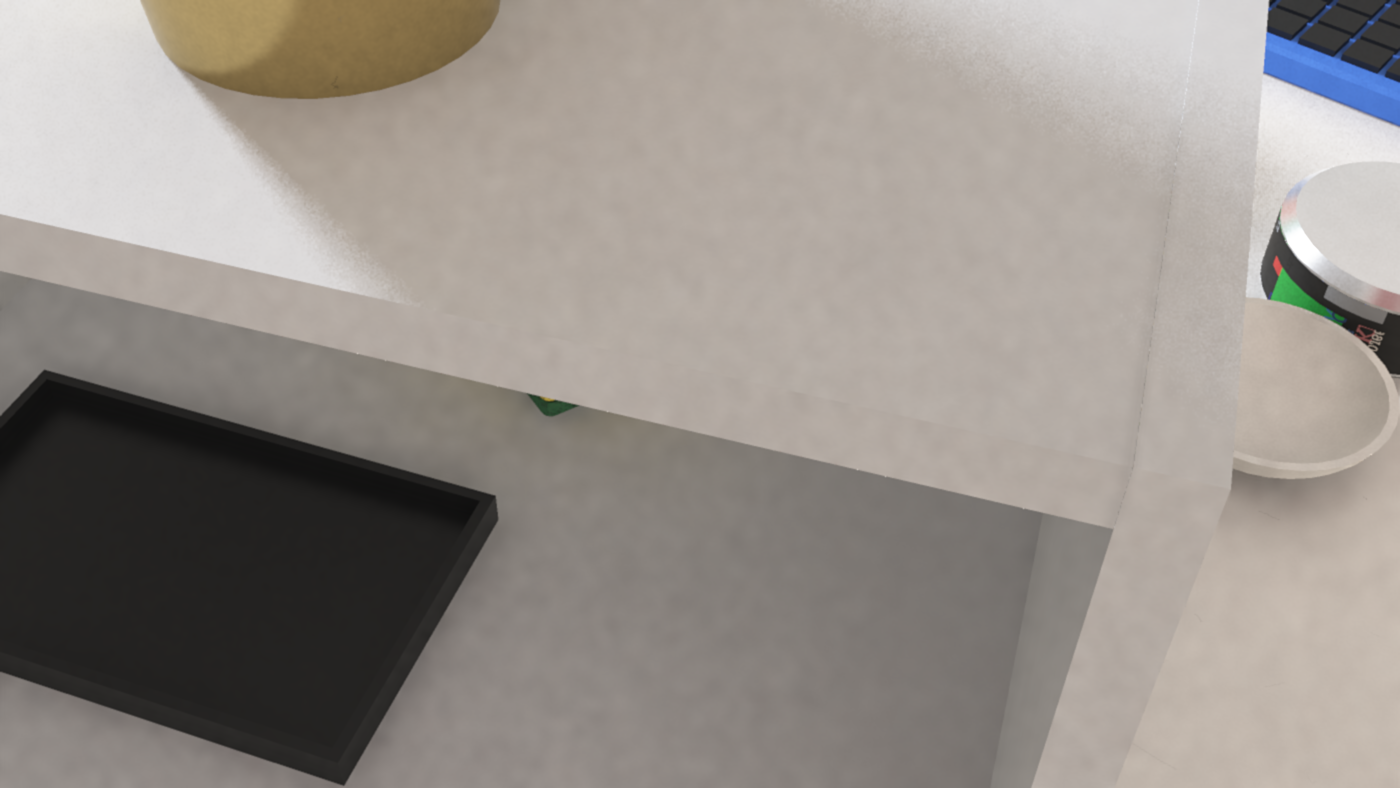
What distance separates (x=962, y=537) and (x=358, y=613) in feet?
0.577

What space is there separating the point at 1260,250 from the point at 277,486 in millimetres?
363

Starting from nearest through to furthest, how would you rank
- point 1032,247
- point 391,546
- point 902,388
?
point 902,388, point 1032,247, point 391,546

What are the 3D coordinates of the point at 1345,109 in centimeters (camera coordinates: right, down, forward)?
(26.9, -11.8, 64.1)

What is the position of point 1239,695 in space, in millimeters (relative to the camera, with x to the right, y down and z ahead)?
(151, 85, 432)

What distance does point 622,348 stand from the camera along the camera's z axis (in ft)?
0.673

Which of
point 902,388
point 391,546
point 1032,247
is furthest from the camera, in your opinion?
point 391,546

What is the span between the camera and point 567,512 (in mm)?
460

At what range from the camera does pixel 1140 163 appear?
237mm

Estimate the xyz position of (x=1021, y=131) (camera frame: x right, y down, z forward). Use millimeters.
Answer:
(51, -41, 242)

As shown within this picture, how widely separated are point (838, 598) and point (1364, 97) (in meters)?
0.354

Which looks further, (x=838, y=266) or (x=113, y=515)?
(x=113, y=515)

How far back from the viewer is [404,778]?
1.296ft

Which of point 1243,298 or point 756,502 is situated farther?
point 756,502

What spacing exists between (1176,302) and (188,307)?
141 millimetres

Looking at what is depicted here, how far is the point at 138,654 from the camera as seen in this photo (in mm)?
417

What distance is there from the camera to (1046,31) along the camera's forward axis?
10.38 inches

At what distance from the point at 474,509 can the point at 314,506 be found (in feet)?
0.158

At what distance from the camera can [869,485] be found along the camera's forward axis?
47.0cm

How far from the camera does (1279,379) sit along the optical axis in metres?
0.518

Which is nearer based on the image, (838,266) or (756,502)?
(838,266)

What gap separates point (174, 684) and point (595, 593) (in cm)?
11.6

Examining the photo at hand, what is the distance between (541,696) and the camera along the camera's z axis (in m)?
0.414
